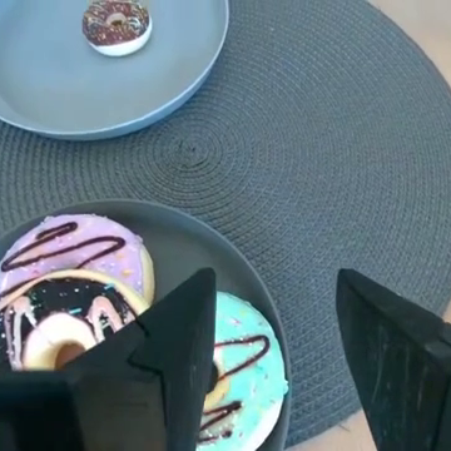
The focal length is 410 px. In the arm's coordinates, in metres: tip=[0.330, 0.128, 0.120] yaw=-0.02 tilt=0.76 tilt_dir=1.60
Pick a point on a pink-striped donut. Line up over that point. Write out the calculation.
Pink-striped donut: at (74, 256)
Going straight down, the gripper lands at: (275, 339)
Error right in the image ≈ -0.100 m
Error up in the image ≈ 0.041 m
Image right, in the arm's axes = (cos(yaw), sin(yaw)) = (cos(-0.02), sin(-0.02)) = (1.000, -0.020)
Image up, in the arm's axes = (-sin(yaw), cos(yaw)) = (0.020, 1.000)
Move = error right × image right + error up × image up = -0.100 × (1.000, -0.020) + 0.041 × (0.020, 1.000) = (-0.099, 0.043) m
New position = tip + move = (0.330, 0.128) + (-0.099, 0.043) = (0.231, 0.171) m
Distance to move = √((-0.099)² + 0.043²) = 0.108 m
Lined up before moving (within 0.02 m)? 0.108 ≥ 0.02, so no
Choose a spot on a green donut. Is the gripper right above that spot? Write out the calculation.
Green donut: at (249, 363)
Going straight down, the gripper lands at: (275, 339)
Error right in the image ≈ -0.012 m
Error up in the image ≈ -0.011 m
Image right, in the arm's axes = (cos(yaw), sin(yaw)) = (cos(-0.02), sin(-0.02)) = (1.000, -0.020)
Image up, in the arm's axes = (-sin(yaw), cos(yaw)) = (0.020, 1.000)
Move = error right × image right + error up × image up = -0.012 × (1.000, -0.020) + (-0.011) × (0.020, 1.000) = (-0.012, -0.011) m
New position = tip + move = (0.330, 0.128) + (-0.012, -0.011) = (0.318, 0.117) m
Distance to move = √((-0.012)² + (-0.011)²) = 0.016 m
Lined up (within 0.02 m)? 0.016 < 0.02, so yes
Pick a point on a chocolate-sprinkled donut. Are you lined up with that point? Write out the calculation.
Chocolate-sprinkled donut: at (50, 332)
Going straight down, the gripper lands at: (275, 339)
Error right in the image ≈ -0.093 m
Error up in the image ≈ -0.001 m
Image right, in the arm's axes = (cos(yaw), sin(yaw)) = (cos(-0.02), sin(-0.02)) = (1.000, -0.020)
Image up, in the arm's axes = (-sin(yaw), cos(yaw)) = (0.020, 1.000)
Move = error right × image right + error up × image up = -0.093 × (1.000, -0.020) + (-0.001) × (0.020, 1.000) = (-0.093, 0.001) m
New position = tip + move = (0.330, 0.128) + (-0.093, 0.001) = (0.237, 0.129) m
Distance to move = √((-0.093)² + 0.001²) = 0.093 m
Lined up (within 0.02 m)? 0.093 ≥ 0.02, so no
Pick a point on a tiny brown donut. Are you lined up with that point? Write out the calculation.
Tiny brown donut: at (115, 23)
Going straight down, the gripper lands at: (275, 339)
Error right in the image ≈ -0.104 m
Error up in the image ≈ 0.215 m
Image right, in the arm's axes = (cos(yaw), sin(yaw)) = (cos(-0.02), sin(-0.02)) = (1.000, -0.020)
Image up, in the arm's axes = (-sin(yaw), cos(yaw)) = (0.020, 1.000)
Move = error right × image right + error up × image up = -0.104 × (1.000, -0.020) + 0.215 × (0.020, 1.000) = (-0.100, 0.217) m
New position = tip + move = (0.330, 0.128) + (-0.100, 0.217) = (0.230, 0.345) m
Distance to move = √((-0.100)² + 0.217²) = 0.239 m
Lined up (within 0.02 m)? 0.239 ≥ 0.02, so no
